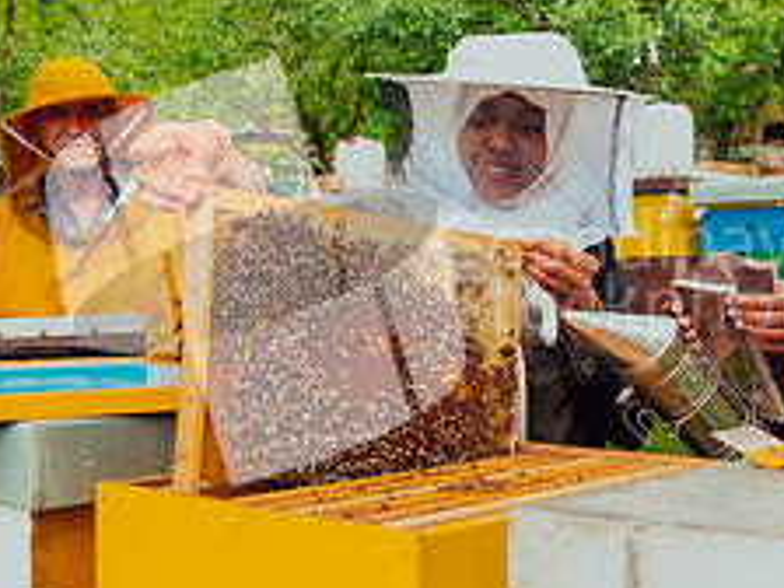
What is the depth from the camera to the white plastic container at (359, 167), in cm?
428.5
